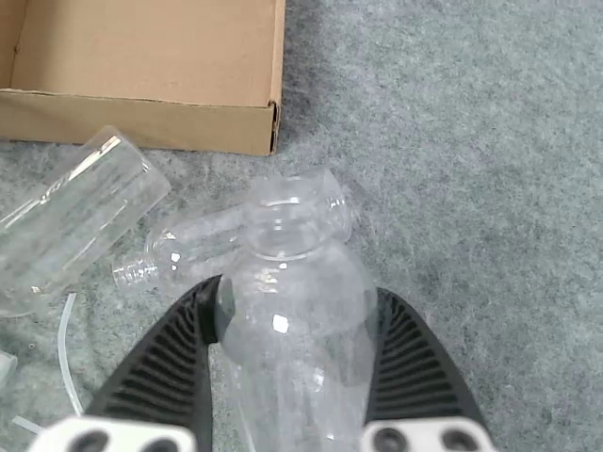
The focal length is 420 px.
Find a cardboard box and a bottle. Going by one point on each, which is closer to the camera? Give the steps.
Cardboard box: at (183, 74), depth ≈ 26.1 cm
Bottle: at (70, 220), depth ≈ 22.2 cm
Compare the depths: 22.2 < 26.1
Closer: bottle
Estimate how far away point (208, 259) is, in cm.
22.6
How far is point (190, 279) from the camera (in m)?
0.221
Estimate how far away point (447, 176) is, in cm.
26.4
